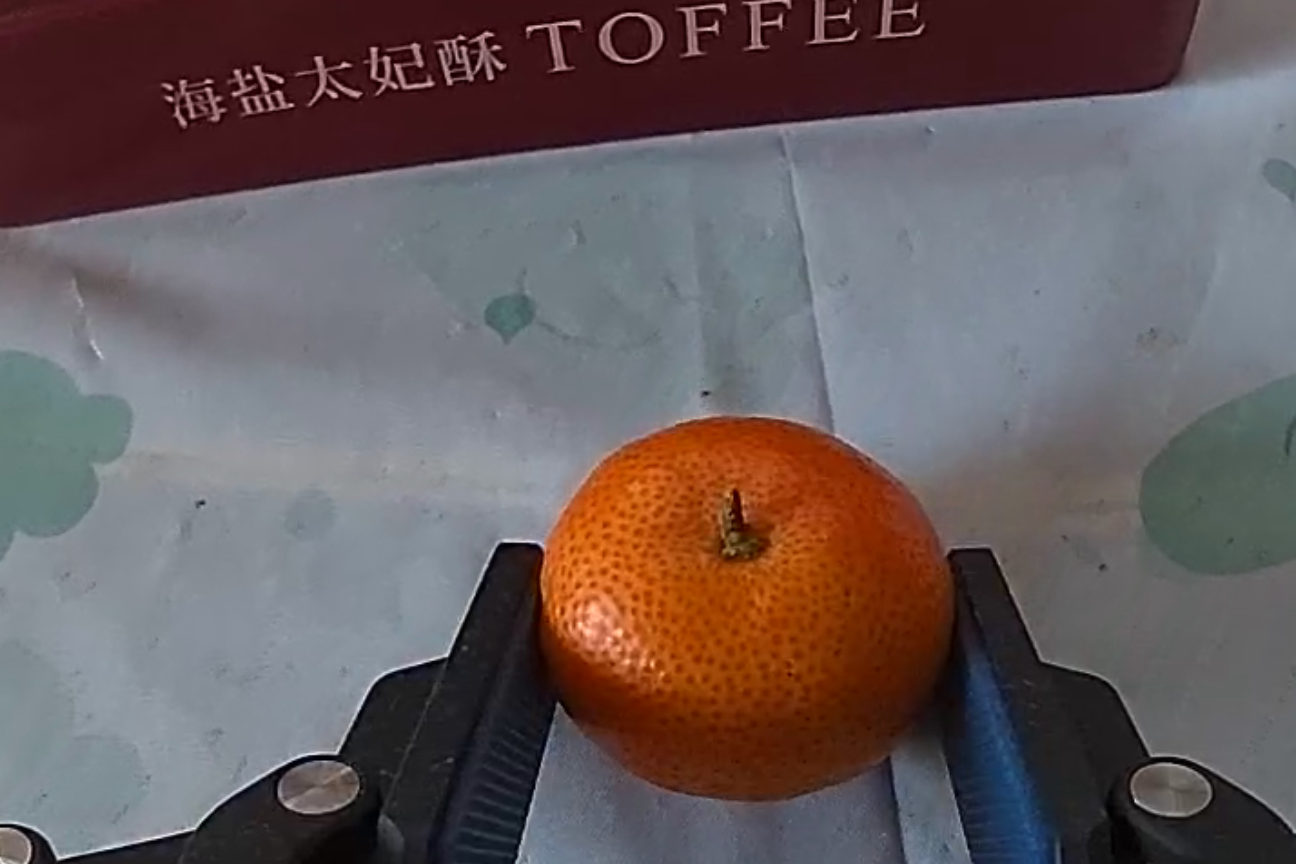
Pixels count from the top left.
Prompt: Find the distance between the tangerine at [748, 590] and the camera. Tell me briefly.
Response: The z-distance from the camera to the tangerine at [748, 590] is 3.8 in.

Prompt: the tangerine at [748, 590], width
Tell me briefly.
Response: A gripper closing on the tangerine at [748, 590] needs an opening of about 1.5 in.

